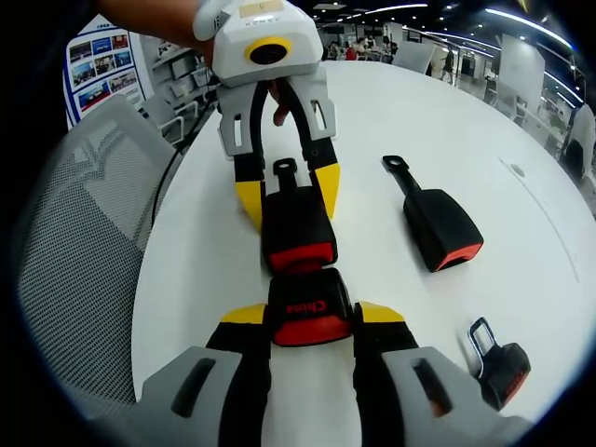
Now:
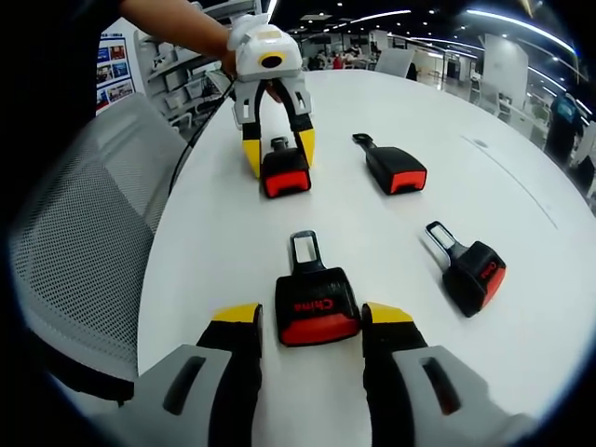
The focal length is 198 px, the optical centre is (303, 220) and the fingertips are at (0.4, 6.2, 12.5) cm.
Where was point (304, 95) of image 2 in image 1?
[324, 106]
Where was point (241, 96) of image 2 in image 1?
[229, 110]
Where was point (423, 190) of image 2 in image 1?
[471, 260]
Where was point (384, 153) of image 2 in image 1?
[430, 204]
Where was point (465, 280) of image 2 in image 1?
[491, 396]
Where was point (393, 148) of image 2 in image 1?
[439, 192]
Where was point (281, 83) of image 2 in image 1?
[290, 86]
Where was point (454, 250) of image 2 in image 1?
[491, 355]
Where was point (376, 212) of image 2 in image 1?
[415, 293]
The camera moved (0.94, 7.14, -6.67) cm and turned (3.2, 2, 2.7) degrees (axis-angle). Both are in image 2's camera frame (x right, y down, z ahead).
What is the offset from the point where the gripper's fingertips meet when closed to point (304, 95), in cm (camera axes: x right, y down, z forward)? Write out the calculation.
In image 1: (324, 106)
Lens distortion: too large to triangulate
Depth by eye ~ 21.6 cm
Right of the camera ~ 0.1 cm
Down from the camera ~ -15.9 cm
Offset = (right, down, depth) - fingertips = (0.1, -15.9, 21.6) - (0.4, 6.2, 12.5) = (-0.3, -22.1, 9.1) cm
Between the fingers? no
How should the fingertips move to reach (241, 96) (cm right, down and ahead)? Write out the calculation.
In image 1: (229, 110)
Lens distortion: too large to triangulate
Depth by eye ~ 20.0 cm
Right of the camera ~ -7.6 cm
Down from the camera ~ -15.2 cm
Offset = (right, down, depth) - fingertips = (-7.6, -15.2, 20.0) - (0.4, 6.2, 12.5) = (-8.0, -21.4, 7.5) cm
Between the fingers? no
